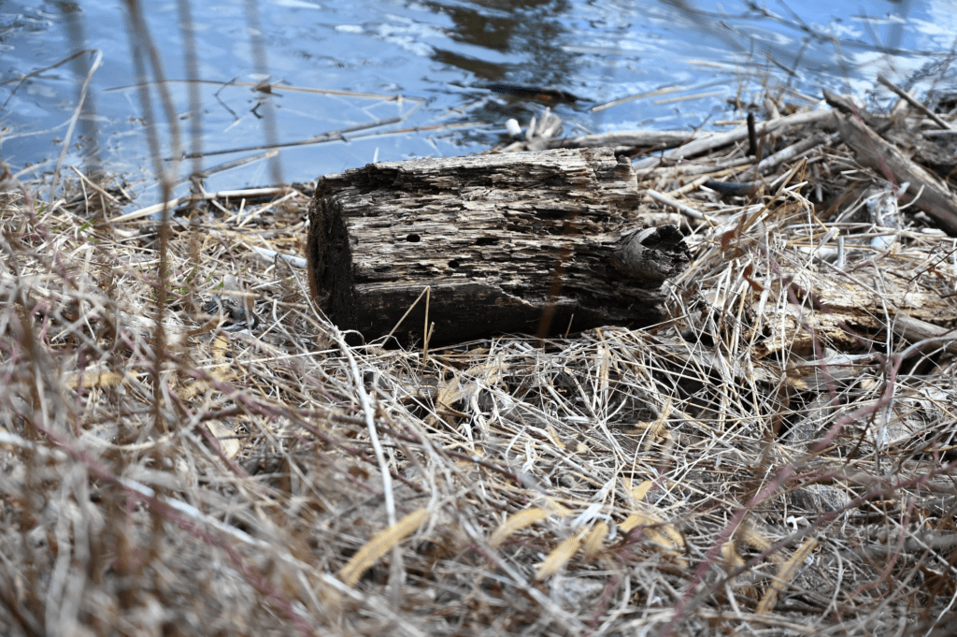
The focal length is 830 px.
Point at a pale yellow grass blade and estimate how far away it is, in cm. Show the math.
Location: (381, 546)
Opposite edges: (340, 579), (425, 510)
Size in pixels = sqrt((425 - 340)**2 + (579 - 510)**2) = 109 px
Physical size ~ 9.6 cm
Distance from the camera = focal length * physical size / size in pixels = 830 * 9.6 / 109 = 73.1 cm
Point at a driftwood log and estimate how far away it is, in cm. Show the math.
Location: (488, 246)
Opposite edges: (307, 249), (683, 243)
Size in pixels = sqrt((683 - 307)**2 + (249 - 243)**2) = 376 px
Physical size ~ 54.8 cm
Distance from the camera = focal length * physical size / size in pixels = 830 * 54.8 / 376 = 121.0 cm
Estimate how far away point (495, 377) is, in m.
1.181
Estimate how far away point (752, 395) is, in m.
1.237
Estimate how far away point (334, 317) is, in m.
1.213
